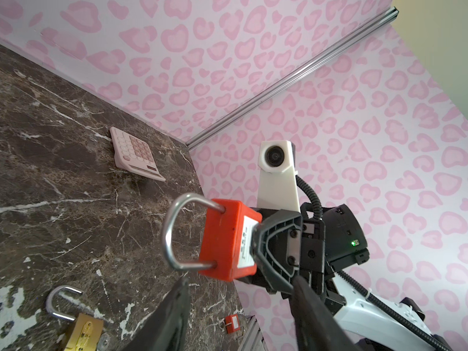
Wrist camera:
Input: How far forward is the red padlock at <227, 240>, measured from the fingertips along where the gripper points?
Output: 1.7 centimetres
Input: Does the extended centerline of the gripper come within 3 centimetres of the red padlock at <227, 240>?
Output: Yep
